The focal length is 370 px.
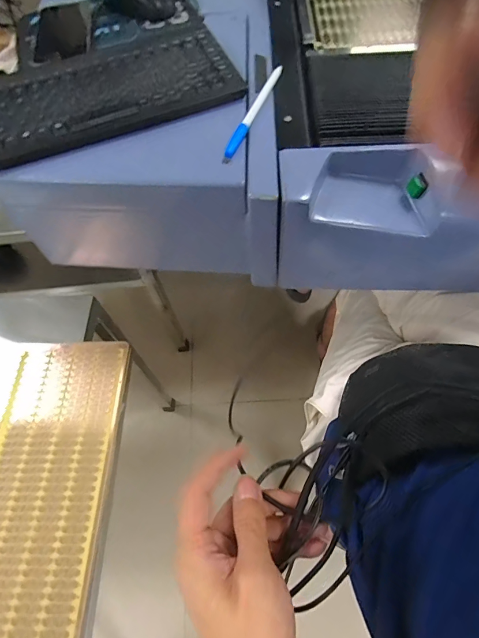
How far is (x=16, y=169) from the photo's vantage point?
1.299 feet

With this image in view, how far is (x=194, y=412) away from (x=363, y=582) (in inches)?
36.60

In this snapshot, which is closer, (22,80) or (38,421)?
(22,80)

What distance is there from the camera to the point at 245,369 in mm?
1261

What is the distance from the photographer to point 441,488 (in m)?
0.317

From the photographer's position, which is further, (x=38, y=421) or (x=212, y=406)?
(x=212, y=406)

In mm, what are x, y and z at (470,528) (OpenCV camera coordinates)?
(177, 161, 278)

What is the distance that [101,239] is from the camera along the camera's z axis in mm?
465

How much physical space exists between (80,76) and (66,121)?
0.251 feet

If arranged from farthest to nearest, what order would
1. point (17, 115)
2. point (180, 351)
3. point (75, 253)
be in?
1. point (180, 351)
2. point (75, 253)
3. point (17, 115)

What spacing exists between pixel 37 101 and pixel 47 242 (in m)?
0.159

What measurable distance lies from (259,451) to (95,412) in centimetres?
82.2

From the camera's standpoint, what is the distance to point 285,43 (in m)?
0.448

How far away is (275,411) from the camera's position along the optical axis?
126.5cm

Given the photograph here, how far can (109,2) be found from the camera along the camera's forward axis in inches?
21.20

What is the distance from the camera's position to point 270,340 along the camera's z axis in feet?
4.072

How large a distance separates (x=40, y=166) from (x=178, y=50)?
0.715 feet

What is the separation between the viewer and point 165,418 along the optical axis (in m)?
1.186

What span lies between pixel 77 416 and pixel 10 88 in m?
0.425

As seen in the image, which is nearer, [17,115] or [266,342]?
[17,115]

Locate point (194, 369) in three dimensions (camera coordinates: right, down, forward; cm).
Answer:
(-15.0, 17.2, 124.2)

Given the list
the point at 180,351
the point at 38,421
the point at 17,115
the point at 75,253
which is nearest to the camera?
the point at 17,115

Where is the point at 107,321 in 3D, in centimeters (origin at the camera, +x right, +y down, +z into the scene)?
(-24.5, 0.6, 69.2)
